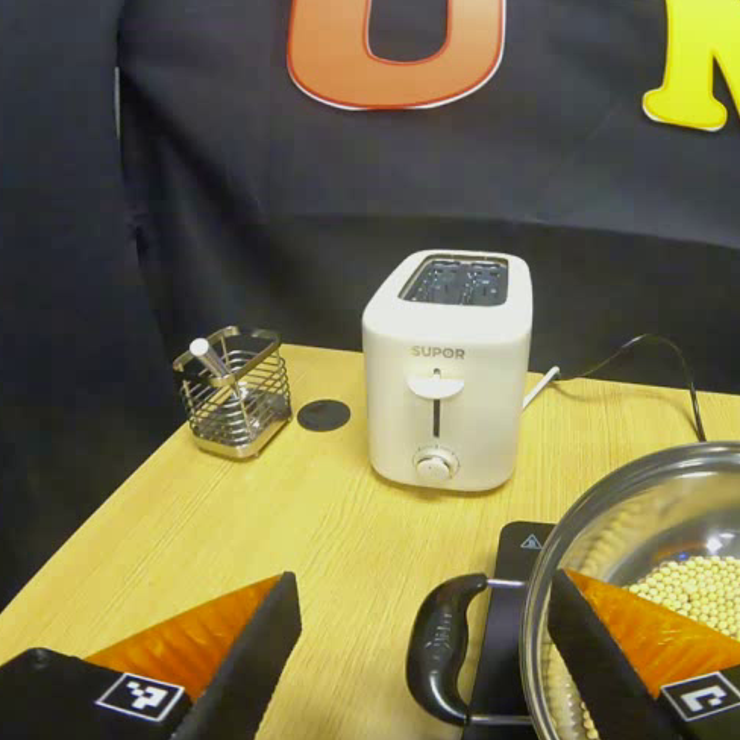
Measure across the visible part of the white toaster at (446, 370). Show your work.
Physical size: about 11.0 cm
Edges: (364, 370), (526, 370)
Apparent size = 526 - 364 = 162 px
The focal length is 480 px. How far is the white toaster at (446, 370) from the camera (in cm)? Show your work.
Distance = focal length * physical size / apparent size = 480 * 11.0 / 162 = 32.6 cm
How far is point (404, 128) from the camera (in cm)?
49.6
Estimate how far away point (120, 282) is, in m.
0.553
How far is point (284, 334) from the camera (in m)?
0.648
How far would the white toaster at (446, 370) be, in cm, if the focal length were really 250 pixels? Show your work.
Distance = focal length * physical size / apparent size = 250 * 11.0 / 162 = 17.0 cm
